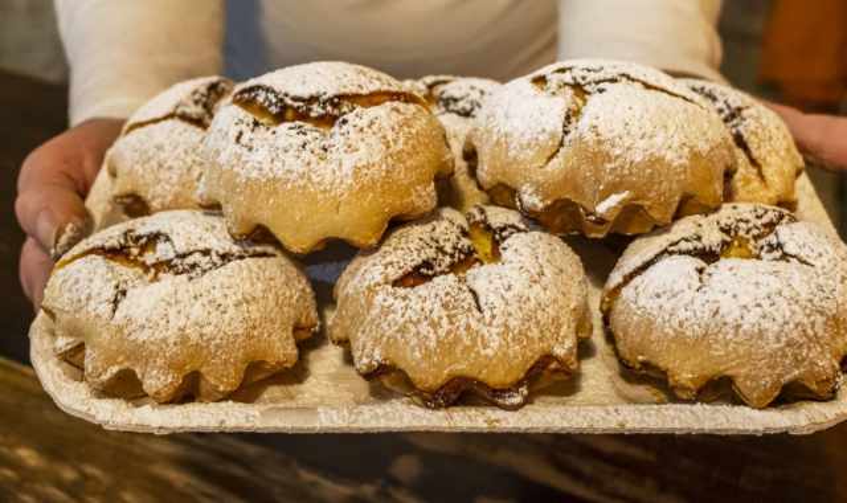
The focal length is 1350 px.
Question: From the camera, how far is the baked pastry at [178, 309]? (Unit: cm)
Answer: 46.5 centimetres

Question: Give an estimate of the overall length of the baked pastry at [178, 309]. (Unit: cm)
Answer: 9.5 centimetres

